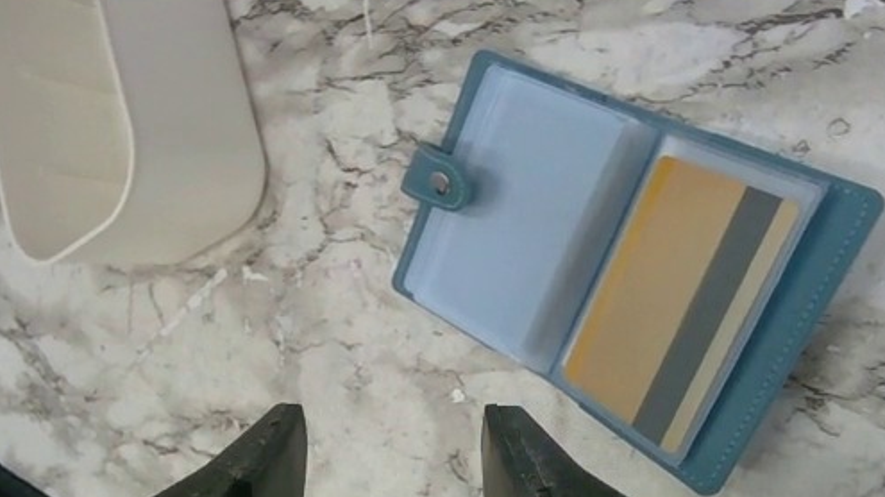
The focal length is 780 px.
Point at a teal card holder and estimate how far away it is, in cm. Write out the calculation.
Pixel: (533, 177)
Edges: (540, 372), (682, 122)
Size in the image = √((682 − 540)² + (372 − 122)²) = 288 px
True size ≈ 10.1 cm
Depth = focal length × true size ÷ size in the image = 780 × 10.1 ÷ 288 = 27.4 cm
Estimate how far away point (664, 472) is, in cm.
27.3
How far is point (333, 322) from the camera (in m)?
0.357
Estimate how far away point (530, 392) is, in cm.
30.2
